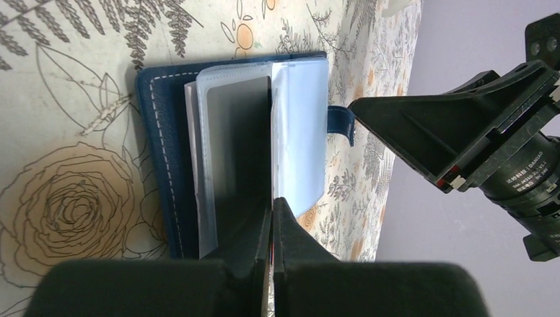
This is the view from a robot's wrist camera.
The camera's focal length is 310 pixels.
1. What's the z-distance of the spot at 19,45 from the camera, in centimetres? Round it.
approx. 7 centimetres
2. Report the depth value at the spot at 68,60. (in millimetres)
approx. 79 millimetres
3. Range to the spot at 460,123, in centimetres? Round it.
approx. 22 centimetres
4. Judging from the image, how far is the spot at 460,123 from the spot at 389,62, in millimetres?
approx. 257 millimetres
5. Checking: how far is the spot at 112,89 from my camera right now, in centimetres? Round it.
approx. 9 centimetres
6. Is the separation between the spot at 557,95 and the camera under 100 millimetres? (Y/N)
N
